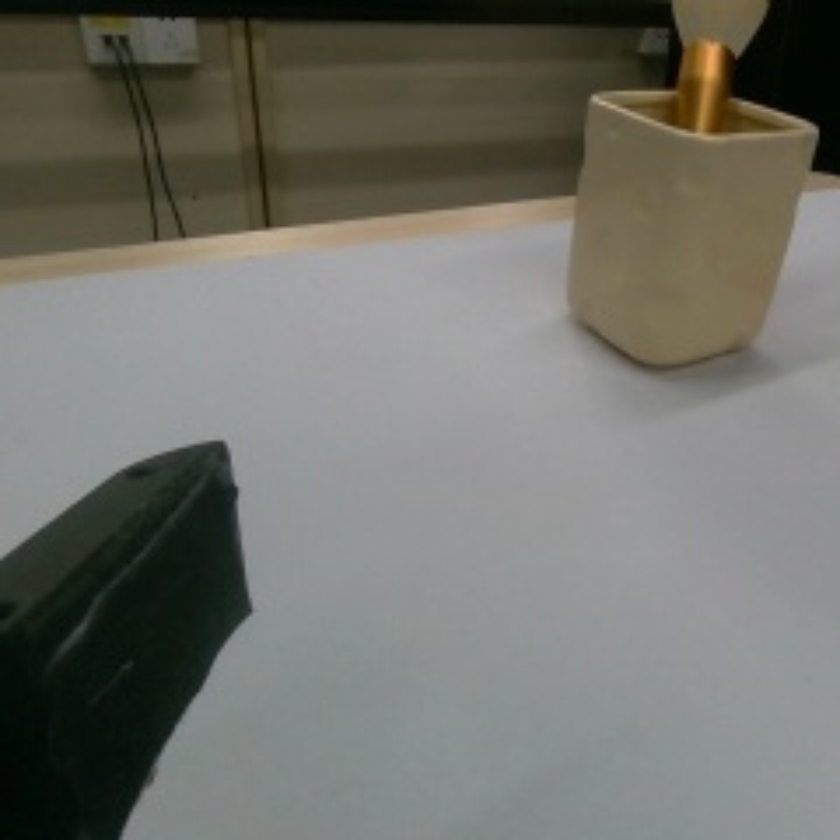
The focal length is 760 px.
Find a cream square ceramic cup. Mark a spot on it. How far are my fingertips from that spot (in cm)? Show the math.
Where the fingertips would meet: at (583, 471), depth ≈ 11.4 cm
Cream square ceramic cup: at (684, 201), depth ≈ 30.7 cm
Ahead = object depth - fingertip depth = 30.7 - 11.4 = 19.3 cm
Right of the fingertips ≈ 5.7 cm
Down from the fingertips ≈ -9.6 cm
Distance = √(ahead² + right² + down²) = √(19.3² + 5.7² + (-9.6)²) = 22.3 cm
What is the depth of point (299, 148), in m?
1.46
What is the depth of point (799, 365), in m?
0.38
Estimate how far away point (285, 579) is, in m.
0.23
